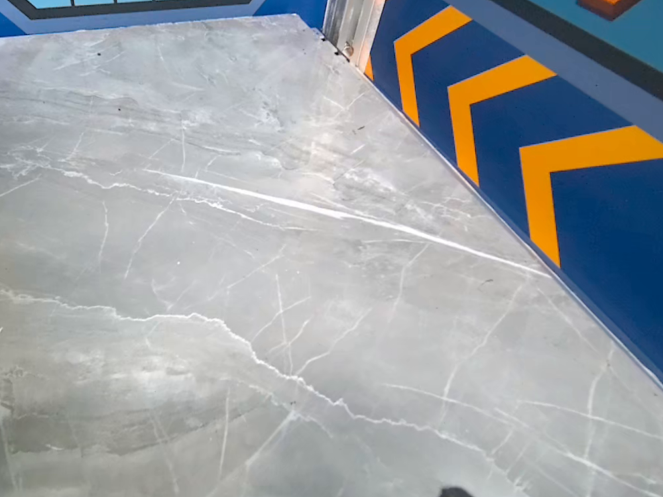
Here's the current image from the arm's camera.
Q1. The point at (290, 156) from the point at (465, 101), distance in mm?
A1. 171 millimetres

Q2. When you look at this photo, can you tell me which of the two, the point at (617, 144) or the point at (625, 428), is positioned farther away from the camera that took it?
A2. The point at (617, 144)

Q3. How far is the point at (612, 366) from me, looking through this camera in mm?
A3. 243 millimetres

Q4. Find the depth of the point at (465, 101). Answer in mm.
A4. 398 millimetres

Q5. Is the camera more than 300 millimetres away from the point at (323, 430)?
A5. No

